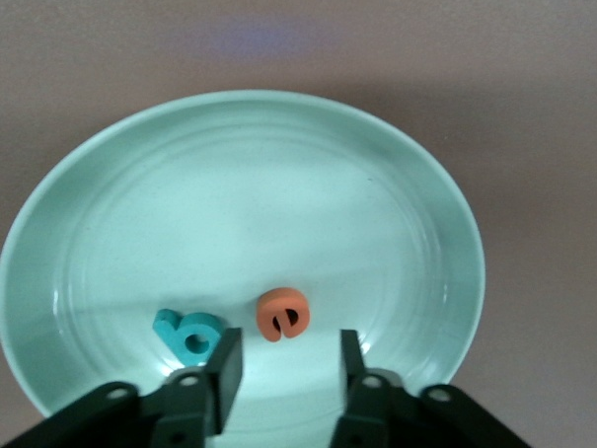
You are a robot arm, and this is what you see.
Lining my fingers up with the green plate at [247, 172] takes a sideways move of 1.8 cm left.
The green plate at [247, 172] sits 15.7 cm from the camera.
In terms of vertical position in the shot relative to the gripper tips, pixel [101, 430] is further down.
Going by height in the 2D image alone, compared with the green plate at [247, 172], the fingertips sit lower.
